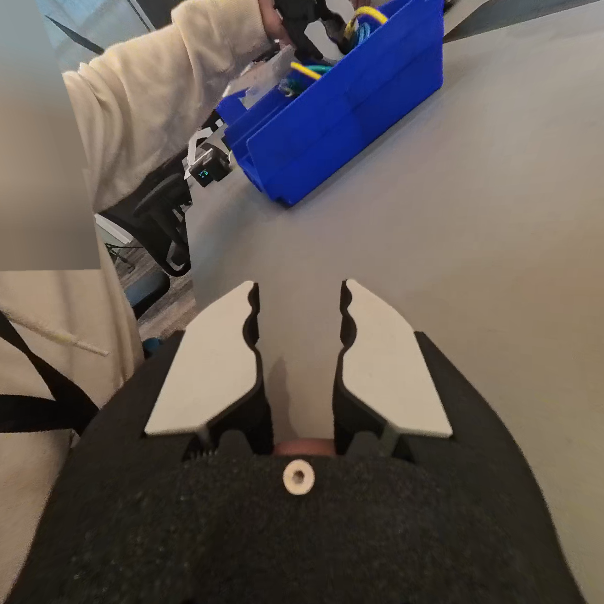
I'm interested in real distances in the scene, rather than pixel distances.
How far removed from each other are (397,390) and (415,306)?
0.12 m

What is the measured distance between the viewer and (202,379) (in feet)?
0.24

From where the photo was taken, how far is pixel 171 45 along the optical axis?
357mm

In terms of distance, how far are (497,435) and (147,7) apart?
4.16 metres

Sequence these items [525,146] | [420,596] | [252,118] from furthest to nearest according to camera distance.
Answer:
[252,118], [525,146], [420,596]

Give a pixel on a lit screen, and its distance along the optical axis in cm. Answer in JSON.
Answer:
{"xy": [203, 174], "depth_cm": 79.2}

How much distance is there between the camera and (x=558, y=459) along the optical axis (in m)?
0.10

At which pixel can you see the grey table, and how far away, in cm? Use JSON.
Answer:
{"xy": [458, 229], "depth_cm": 19.7}

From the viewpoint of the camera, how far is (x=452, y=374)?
0.08m

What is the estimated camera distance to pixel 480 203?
0.20 m

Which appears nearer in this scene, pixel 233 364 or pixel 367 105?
pixel 233 364

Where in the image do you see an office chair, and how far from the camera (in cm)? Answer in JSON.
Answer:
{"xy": [164, 222], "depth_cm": 100.3}

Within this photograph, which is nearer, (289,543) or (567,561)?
(289,543)

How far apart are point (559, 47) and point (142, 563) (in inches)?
18.91

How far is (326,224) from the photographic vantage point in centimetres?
29.5

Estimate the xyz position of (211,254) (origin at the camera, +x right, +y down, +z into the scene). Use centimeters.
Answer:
(-15.2, -8.0, 42.3)

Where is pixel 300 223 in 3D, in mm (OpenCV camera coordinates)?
(-2, -101, 328)

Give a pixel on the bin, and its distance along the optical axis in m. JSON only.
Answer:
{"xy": [343, 131], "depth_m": 0.329}

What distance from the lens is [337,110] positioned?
31.0 cm

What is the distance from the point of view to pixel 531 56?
0.917ft

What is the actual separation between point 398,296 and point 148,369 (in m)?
0.17
